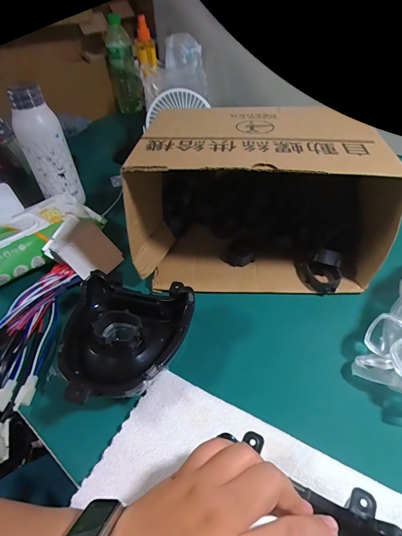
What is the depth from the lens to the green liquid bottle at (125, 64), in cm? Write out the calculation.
Opposite edges: (110, 12), (133, 114)
True span across the view ~ 25.6 cm
Span in pixels = sqrt((133 - 110)**2 + (114 - 12)**2) = 105 px
Focal length ~ 310 px
Depth = focal length * true span / span in pixels = 310 * 25.6 / 105 = 75.6 cm
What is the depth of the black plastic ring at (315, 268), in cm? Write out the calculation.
Opposite edges: (294, 264), (341, 264)
True span across the view ~ 6.0 cm
Span in pixels = 341 - 294 = 47 px
Depth = focal length * true span / span in pixels = 310 * 6.0 / 47 = 39.6 cm
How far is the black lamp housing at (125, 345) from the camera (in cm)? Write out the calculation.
Opposite edges: (61, 337), (185, 337)
True span across the view ~ 13.1 cm
Span in pixels = 185 - 61 = 124 px
Depth = focal length * true span / span in pixels = 310 * 13.1 / 124 = 32.8 cm
